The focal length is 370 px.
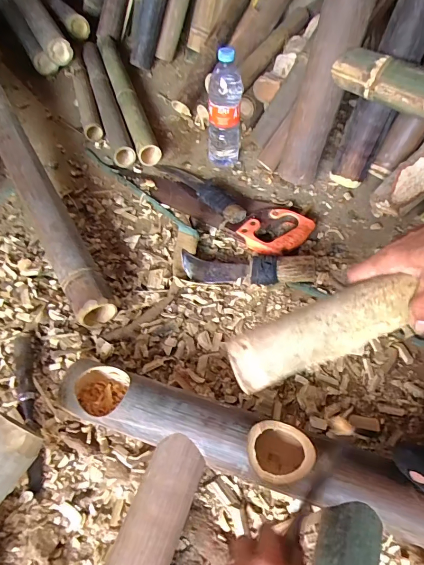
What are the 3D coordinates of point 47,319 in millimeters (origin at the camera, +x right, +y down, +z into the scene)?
(-280, 64, 626)

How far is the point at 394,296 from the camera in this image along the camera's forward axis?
1.261 ft

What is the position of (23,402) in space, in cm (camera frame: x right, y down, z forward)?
(-27.9, 17.8, 54.5)

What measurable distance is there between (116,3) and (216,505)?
1361mm

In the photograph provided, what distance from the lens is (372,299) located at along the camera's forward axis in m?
0.39

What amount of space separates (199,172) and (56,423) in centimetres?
58.8

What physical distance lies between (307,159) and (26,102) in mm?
851

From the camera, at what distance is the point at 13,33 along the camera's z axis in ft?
3.80

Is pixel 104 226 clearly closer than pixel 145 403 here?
No

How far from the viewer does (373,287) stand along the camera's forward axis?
398 millimetres

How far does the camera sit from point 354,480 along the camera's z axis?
41.0cm

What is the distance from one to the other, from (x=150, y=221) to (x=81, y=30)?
0.82 m

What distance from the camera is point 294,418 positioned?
52.3 cm

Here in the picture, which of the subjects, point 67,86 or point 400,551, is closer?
point 400,551

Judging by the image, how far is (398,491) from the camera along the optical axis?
39.9 cm

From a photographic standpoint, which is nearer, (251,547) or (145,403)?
(251,547)

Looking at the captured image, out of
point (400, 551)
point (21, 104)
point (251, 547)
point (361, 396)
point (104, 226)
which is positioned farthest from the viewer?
point (21, 104)

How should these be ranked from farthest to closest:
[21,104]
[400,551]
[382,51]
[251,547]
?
[21,104] > [382,51] > [400,551] > [251,547]

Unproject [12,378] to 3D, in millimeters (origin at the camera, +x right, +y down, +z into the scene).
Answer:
(-311, 150, 572)

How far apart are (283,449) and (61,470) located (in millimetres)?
302

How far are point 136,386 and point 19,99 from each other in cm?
100.9

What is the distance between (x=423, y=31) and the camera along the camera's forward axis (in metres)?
0.58

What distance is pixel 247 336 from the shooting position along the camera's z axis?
1.367 ft
